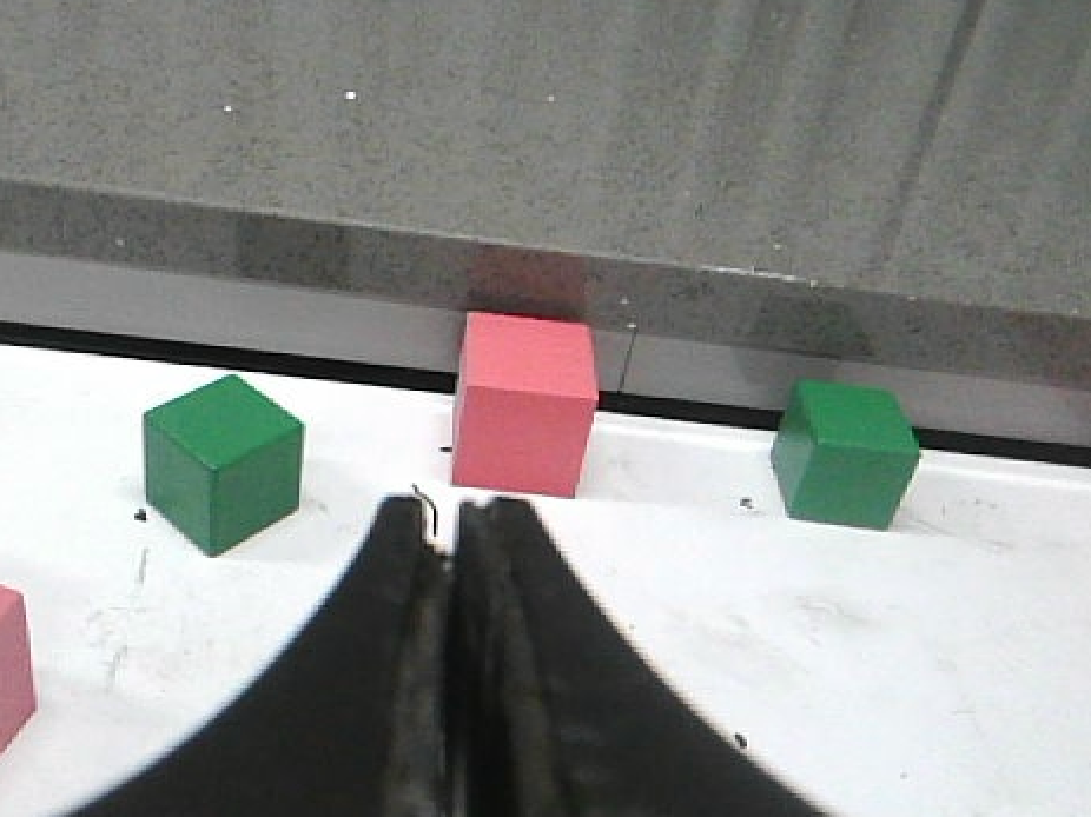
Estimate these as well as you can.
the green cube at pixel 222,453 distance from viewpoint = 46 cm
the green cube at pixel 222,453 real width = 7 cm
